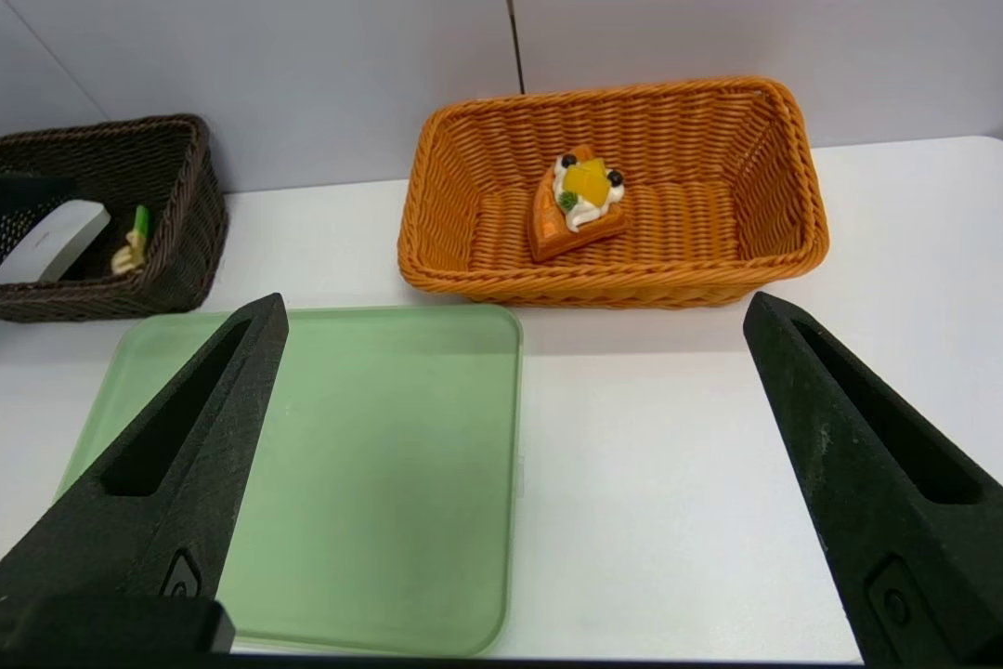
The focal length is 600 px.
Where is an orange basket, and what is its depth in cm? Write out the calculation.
Location: (792, 166)
Edge pixels: (403, 215), (818, 184)
Size in pixels = sqrt((818 - 403)^2 + (215 - 184)^2) = 416 px
Real size ≈ 29.6 cm
Depth = focal length * real size / size in pixels = 600 * 29.6 / 416 = 42.7 cm
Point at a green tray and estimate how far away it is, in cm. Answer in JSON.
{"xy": [372, 464], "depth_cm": 46.2}
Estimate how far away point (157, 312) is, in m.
0.574
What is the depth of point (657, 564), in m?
0.388
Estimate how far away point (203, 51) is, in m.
0.509
